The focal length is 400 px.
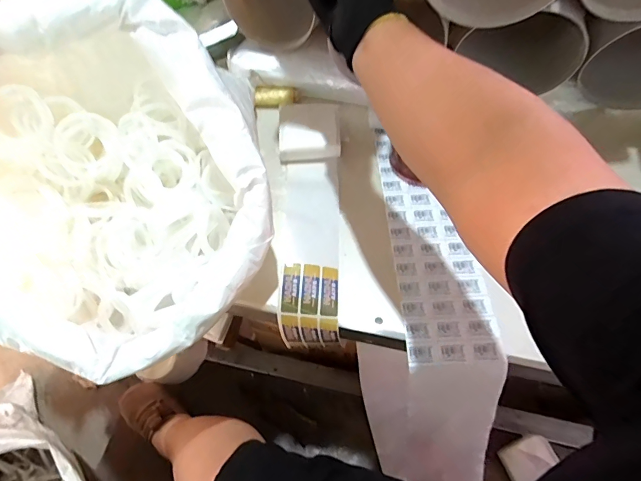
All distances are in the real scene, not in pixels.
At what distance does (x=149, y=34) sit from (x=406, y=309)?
420 mm

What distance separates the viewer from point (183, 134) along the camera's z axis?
19.11 inches

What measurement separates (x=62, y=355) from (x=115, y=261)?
125mm

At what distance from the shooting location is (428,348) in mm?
471

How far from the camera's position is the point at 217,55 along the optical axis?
27.77 inches

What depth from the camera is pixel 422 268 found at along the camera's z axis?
1.707 ft

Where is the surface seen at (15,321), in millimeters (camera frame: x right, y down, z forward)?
(-282, 75, 359)

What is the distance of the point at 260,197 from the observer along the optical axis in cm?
42.7

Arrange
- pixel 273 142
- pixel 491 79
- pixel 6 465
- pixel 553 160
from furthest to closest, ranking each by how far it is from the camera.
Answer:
1. pixel 6 465
2. pixel 273 142
3. pixel 491 79
4. pixel 553 160

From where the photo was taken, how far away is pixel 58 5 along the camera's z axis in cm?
40.1

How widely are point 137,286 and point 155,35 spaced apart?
0.28 m

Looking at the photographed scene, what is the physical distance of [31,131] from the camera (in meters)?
0.44

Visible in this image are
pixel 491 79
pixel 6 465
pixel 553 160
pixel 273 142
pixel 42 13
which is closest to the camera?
pixel 553 160

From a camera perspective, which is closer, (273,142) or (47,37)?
(47,37)

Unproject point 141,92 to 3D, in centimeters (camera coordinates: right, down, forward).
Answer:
(-21.5, -17.8, 47.5)

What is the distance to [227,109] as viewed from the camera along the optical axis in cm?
42.0

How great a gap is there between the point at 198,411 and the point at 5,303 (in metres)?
0.57

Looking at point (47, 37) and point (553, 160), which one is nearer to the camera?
point (553, 160)

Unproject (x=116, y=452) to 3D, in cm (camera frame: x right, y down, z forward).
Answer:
(-42.1, 43.7, 81.4)

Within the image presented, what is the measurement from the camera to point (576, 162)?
0.867ft

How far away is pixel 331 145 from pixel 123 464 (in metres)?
0.76

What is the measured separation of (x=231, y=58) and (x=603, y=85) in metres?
0.57

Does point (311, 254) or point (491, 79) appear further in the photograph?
point (311, 254)
